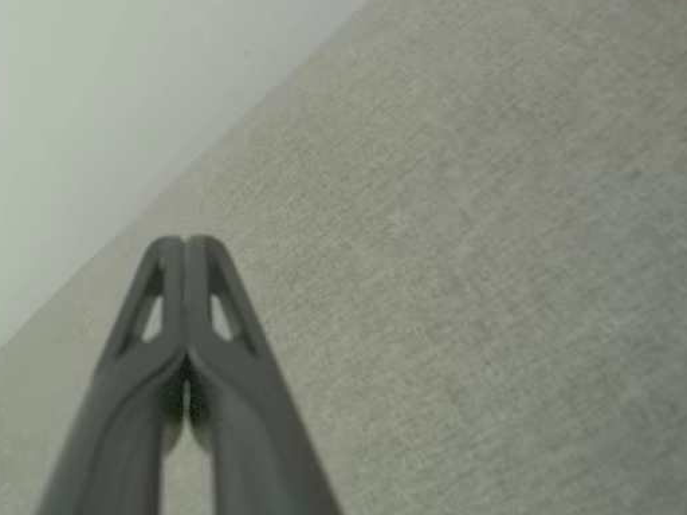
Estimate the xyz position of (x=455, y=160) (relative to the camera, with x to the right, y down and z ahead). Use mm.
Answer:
(41, -38, 264)

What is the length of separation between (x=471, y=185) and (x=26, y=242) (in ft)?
1.919

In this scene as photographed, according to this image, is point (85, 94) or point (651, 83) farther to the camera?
point (85, 94)

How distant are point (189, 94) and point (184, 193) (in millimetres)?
232

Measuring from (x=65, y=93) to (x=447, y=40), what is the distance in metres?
0.419

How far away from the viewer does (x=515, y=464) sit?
0.619 feet

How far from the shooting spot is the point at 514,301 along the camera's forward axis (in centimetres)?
21.5

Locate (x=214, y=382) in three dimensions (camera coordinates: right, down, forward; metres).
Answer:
(-0.014, 0.014, 0.072)

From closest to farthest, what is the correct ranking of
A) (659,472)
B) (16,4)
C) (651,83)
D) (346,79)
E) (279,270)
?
(659,472), (651,83), (279,270), (346,79), (16,4)

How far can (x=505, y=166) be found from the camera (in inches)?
9.68

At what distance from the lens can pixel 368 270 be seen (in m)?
0.259

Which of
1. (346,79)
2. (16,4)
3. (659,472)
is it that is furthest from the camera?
(16,4)

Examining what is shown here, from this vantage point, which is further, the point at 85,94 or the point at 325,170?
the point at 85,94

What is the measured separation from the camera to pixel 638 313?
0.630 ft

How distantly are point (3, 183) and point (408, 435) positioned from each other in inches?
22.76

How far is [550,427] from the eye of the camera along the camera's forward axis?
0.620 ft

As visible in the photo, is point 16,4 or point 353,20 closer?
point 353,20

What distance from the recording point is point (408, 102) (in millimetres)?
306

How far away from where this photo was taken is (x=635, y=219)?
0.678ft

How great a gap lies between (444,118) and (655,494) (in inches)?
6.32

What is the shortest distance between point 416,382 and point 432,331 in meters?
0.018

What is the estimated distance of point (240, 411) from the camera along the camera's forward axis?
2.74 inches

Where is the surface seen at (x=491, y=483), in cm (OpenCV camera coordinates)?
(3.7, 5.9, 19.0)
